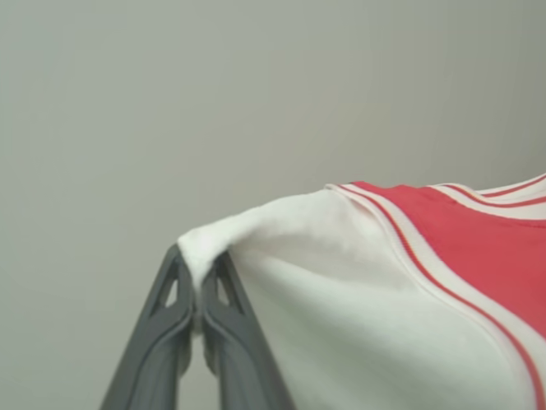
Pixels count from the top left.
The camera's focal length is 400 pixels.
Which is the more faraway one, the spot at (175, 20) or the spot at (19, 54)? spot at (175, 20)
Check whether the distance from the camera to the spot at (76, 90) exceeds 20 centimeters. Yes
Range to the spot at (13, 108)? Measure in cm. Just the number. 32.4
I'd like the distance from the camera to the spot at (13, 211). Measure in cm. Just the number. 34.2
